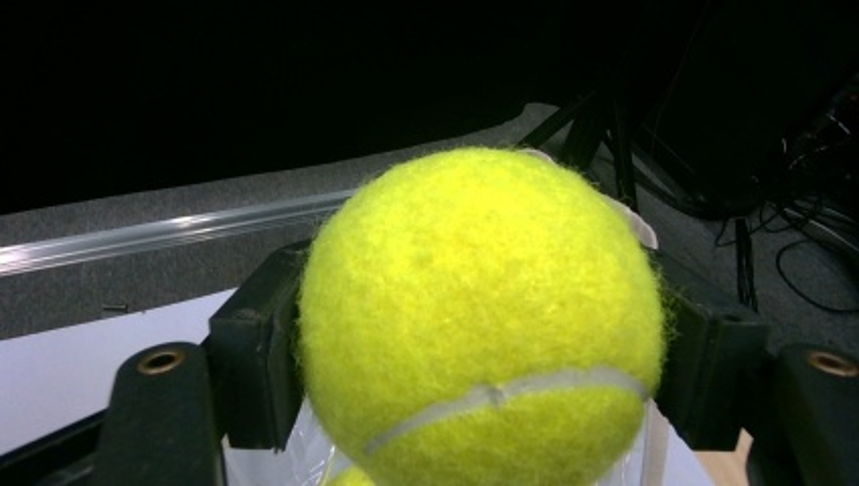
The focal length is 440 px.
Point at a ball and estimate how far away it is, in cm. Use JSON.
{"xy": [483, 312], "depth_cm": 6.0}
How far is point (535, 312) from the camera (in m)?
0.06
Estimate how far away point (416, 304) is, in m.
0.06
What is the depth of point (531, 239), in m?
0.06
